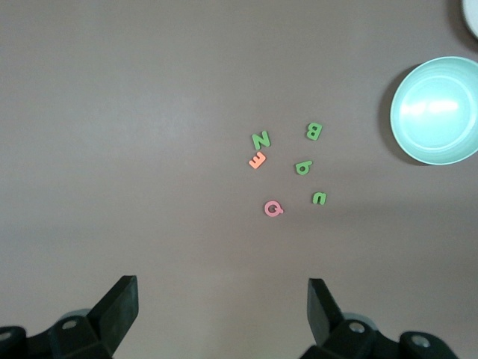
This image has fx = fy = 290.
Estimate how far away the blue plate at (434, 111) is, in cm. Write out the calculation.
Actual size ≈ 19.5 cm
Edges: (434, 59), (434, 164)
Size in pixels = 164 − 59 = 105 px
Depth = focal length × actual size / size in pixels = 290 × 19.5 / 105 = 53.9 cm
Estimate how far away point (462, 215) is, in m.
0.59
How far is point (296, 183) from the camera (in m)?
0.59
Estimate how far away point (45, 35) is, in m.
0.57
